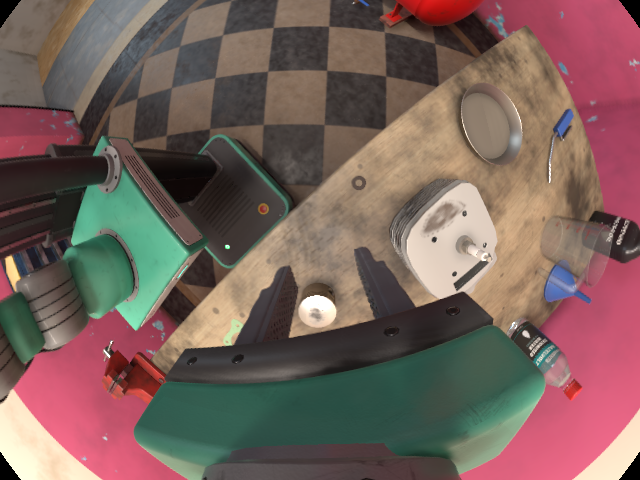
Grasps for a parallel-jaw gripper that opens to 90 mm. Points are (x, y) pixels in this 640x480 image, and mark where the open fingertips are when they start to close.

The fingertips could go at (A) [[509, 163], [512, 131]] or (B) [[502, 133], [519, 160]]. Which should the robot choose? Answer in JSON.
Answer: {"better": "B", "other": "finger_hits_object"}

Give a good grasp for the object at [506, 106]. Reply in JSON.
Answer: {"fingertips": [[495, 83], [499, 114]]}

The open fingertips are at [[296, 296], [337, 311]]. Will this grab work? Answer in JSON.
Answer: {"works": true}

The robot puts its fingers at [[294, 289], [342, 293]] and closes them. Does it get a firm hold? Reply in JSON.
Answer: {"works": true}

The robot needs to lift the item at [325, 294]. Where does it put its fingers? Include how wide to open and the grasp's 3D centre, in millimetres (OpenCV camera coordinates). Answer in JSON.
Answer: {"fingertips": [[293, 300], [341, 303]], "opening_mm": 76, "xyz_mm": [-3, 98, 352]}

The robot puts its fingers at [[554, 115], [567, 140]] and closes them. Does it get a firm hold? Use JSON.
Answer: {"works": true}

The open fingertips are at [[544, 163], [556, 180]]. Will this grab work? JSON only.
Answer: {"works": false, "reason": "off_balance"}

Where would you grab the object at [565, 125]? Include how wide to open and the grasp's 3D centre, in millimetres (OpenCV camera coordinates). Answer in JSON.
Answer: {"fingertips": [[551, 115], [568, 142]], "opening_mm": 82, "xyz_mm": [523, -241, 260]}

